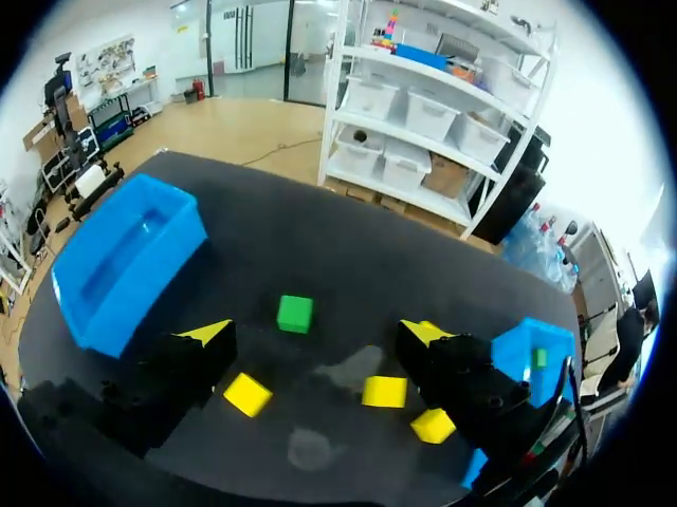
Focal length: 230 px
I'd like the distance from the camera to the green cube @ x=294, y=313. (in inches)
approximately 8.1 inches
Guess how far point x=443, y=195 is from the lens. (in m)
approximately 1.386 metres
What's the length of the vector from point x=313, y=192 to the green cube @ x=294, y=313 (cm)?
approximately 21.6 centimetres
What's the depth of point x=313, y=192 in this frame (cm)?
approximately 35.9 centimetres
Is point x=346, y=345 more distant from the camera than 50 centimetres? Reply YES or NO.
NO
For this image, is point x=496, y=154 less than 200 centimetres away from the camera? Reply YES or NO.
YES
